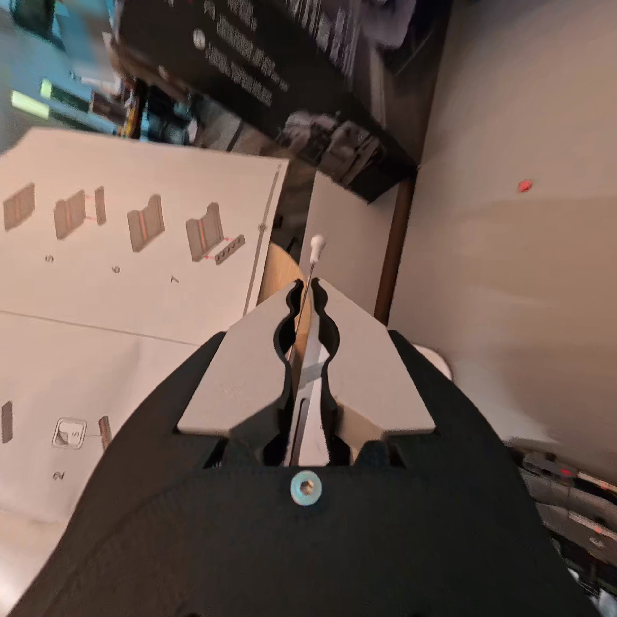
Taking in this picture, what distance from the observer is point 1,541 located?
0.150 m

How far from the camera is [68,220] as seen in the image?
0.167m

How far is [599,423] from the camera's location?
17.1cm

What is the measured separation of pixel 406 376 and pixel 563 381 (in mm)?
190

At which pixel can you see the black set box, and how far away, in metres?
(267, 67), 0.176 metres

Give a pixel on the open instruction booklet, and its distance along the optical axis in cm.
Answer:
[134,267], 16.3 cm

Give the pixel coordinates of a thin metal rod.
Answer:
[311, 270]

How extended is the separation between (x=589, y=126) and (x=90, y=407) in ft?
1.271

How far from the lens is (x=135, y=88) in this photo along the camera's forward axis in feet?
9.152

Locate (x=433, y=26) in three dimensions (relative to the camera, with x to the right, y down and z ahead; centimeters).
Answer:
(12.4, -27.9, 25.6)

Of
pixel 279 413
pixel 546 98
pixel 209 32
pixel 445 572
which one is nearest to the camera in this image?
pixel 445 572

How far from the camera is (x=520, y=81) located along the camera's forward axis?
222 mm

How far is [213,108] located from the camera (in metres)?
3.072

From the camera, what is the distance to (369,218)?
32.7cm

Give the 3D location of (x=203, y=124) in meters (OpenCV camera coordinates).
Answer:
(-1.324, -2.328, 3.276)

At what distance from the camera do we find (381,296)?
0.302 metres

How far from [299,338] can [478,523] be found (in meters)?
0.124

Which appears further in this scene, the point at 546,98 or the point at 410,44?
the point at 410,44

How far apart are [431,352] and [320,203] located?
27.2cm

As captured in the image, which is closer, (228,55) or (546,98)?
(228,55)
